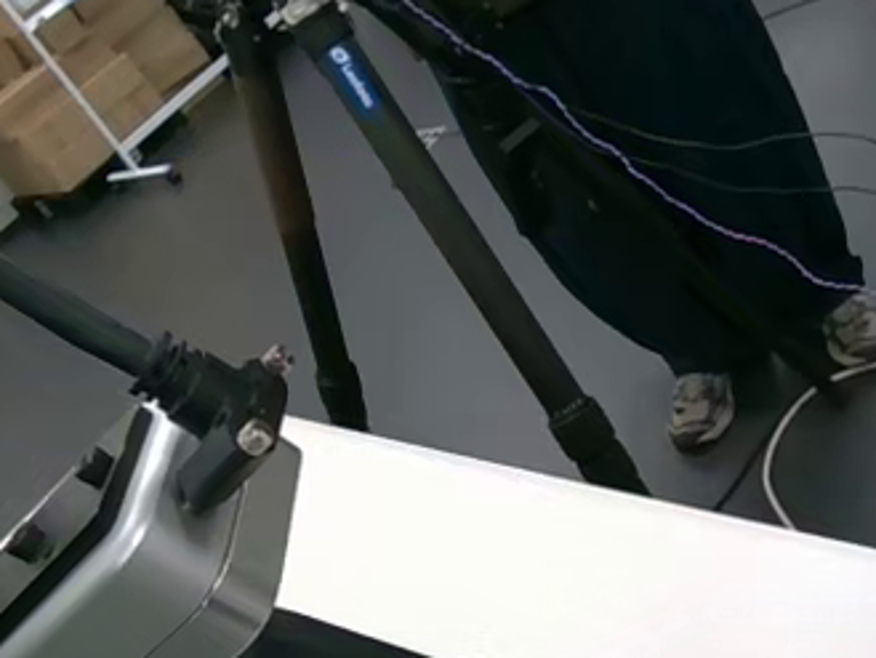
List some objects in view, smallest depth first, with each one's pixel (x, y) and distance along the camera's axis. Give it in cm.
brown cardboard box: [62, 30]; 445.1 cm
brown cardboard box: [121, 94]; 464.1 cm
brown cardboard box: [163, 46]; 474.6 cm

